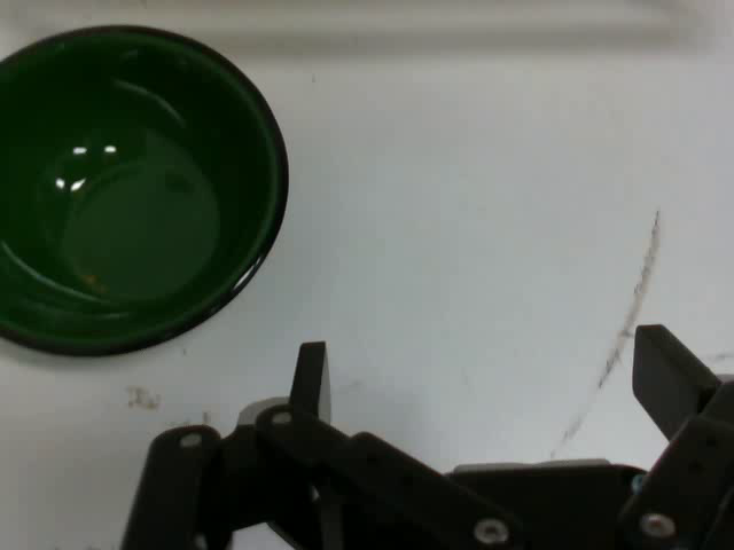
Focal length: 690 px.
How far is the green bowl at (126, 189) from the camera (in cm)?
30.5
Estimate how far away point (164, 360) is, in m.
0.32
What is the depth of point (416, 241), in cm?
34.6
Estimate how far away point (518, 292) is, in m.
0.34
